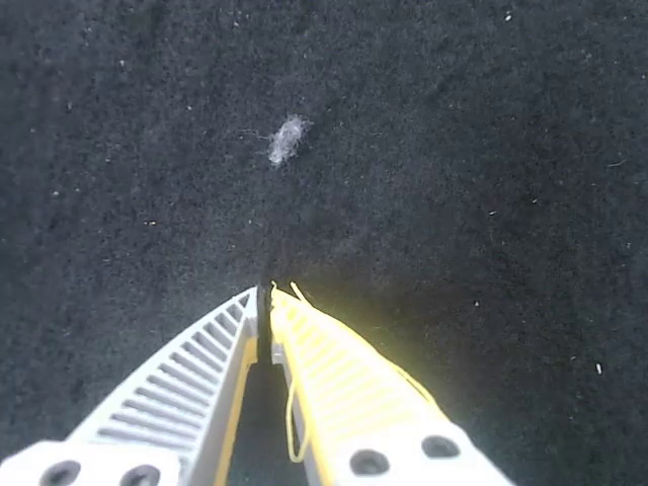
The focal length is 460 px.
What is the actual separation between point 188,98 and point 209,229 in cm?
4.2

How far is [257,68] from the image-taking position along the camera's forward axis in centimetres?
14.8

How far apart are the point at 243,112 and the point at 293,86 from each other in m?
0.018

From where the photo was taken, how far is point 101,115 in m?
0.144

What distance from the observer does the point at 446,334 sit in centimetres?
14.3

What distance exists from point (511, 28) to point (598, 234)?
7.3cm

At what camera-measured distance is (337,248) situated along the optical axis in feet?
0.472

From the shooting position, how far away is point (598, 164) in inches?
5.91

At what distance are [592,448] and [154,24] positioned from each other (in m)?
0.192

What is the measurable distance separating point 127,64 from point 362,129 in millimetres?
77

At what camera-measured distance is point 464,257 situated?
0.477 ft

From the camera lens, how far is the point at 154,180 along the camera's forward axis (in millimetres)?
143

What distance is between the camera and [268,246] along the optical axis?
143mm

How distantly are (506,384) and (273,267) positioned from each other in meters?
0.081

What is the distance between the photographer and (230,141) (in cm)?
14.5

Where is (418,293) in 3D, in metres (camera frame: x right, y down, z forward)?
(0.033, 0.018, 0.144)

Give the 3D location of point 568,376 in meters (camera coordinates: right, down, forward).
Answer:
(0.080, 0.044, 0.144)

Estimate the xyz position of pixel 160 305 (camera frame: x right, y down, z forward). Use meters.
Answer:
(-0.046, 0.021, 0.141)
